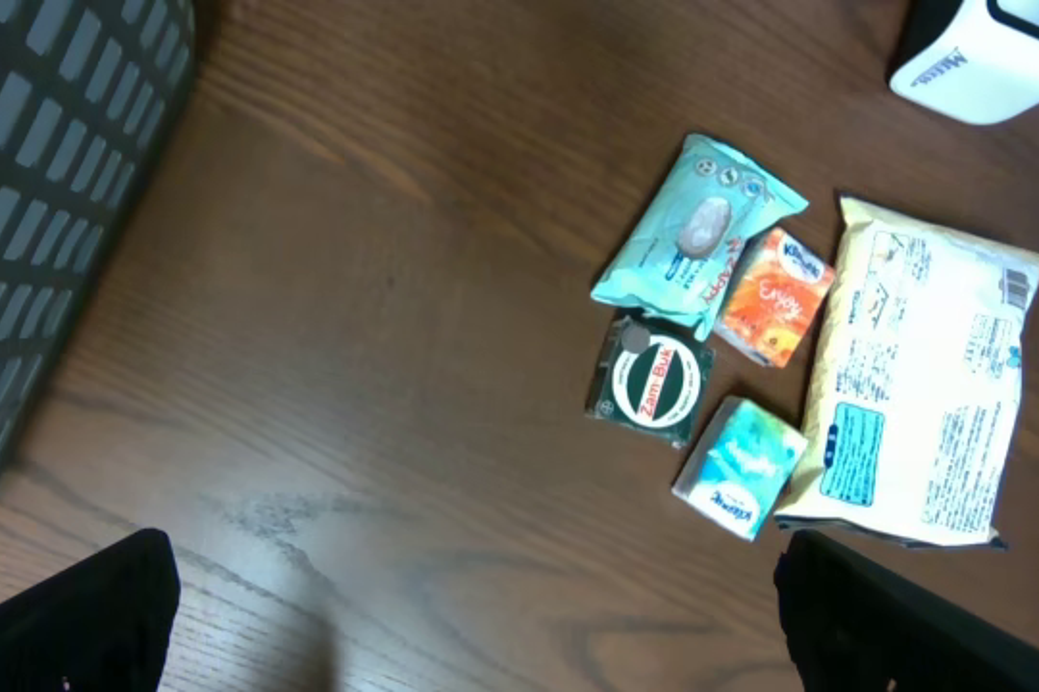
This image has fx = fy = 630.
Imagine looking back at the camera from the far side of the scene. Would the small orange packet at x=785, y=279 be on your left or right compared to the white barcode scanner at x=991, y=50? right
Scanning the photo from right to left, which object comes up first: the white barcode scanner at x=991, y=50 or the small orange packet at x=785, y=279? the white barcode scanner
